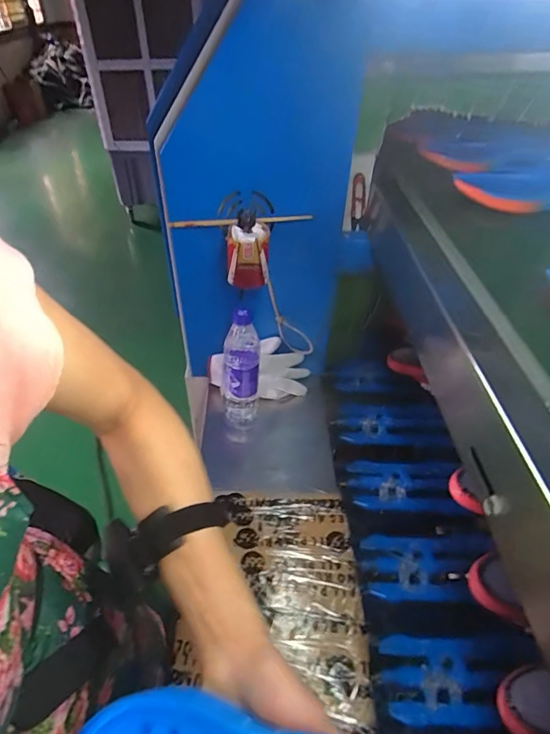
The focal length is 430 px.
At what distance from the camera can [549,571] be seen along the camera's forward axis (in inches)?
24.59

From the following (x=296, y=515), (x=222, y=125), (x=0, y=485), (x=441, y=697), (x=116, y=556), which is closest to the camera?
(x=0, y=485)

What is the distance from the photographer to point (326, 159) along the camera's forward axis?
75.3cm

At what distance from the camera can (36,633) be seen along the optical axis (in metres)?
0.315

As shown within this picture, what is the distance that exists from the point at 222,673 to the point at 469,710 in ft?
1.358

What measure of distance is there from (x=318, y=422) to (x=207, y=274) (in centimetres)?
35.2

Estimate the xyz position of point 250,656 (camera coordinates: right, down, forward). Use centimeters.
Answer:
(-1.8, 20.1, 29.5)

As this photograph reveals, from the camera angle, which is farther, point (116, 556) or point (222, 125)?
point (222, 125)

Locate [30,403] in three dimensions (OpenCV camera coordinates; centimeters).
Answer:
(-14.7, 2.2, 24.7)

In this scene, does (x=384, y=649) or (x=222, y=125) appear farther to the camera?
(x=222, y=125)

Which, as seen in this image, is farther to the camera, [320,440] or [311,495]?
[320,440]

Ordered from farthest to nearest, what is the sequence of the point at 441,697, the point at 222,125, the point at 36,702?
the point at 222,125, the point at 441,697, the point at 36,702

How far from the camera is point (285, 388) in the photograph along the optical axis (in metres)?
0.846

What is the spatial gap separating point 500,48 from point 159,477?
2.137 feet

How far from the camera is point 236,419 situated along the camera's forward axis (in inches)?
32.45

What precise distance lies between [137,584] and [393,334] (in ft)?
2.430

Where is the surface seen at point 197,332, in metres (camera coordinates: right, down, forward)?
(-0.156, -0.068, 0.844)

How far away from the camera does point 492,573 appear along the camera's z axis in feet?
1.738

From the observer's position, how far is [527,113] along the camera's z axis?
660 mm

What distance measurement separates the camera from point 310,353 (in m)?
0.857

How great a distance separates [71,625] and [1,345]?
0.260 metres

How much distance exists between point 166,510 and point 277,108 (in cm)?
69.2

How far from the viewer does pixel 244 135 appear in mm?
829
